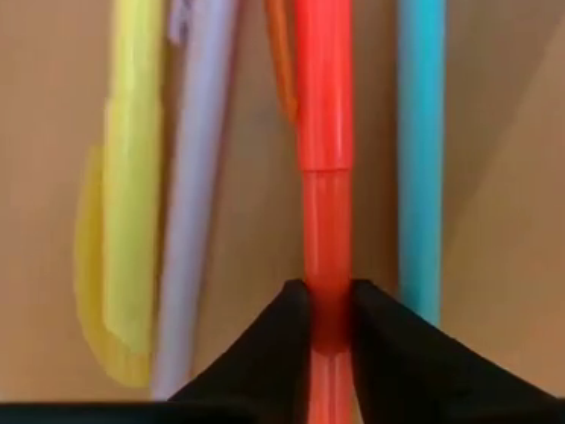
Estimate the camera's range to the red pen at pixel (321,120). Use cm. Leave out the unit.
9.3

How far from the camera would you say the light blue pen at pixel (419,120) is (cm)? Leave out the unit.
9.6

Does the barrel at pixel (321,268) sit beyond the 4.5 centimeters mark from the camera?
Yes.

